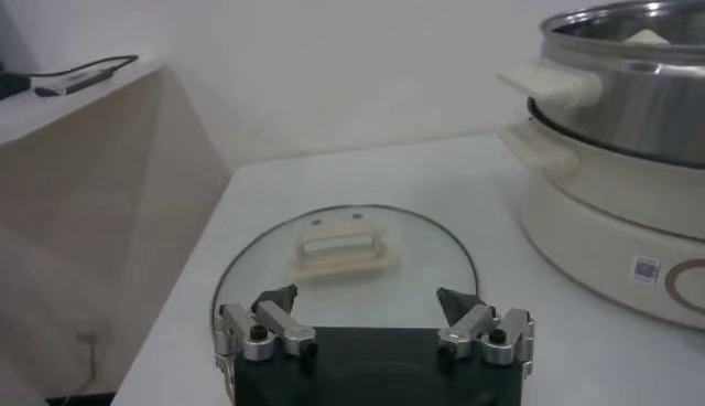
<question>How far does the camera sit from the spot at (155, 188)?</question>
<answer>72.4cm</answer>
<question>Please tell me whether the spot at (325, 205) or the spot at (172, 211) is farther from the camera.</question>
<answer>the spot at (172, 211)</answer>
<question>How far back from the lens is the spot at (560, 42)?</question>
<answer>29.1cm</answer>
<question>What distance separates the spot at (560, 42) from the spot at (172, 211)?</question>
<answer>73.1cm</answer>
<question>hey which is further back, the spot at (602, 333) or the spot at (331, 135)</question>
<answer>the spot at (331, 135)</answer>
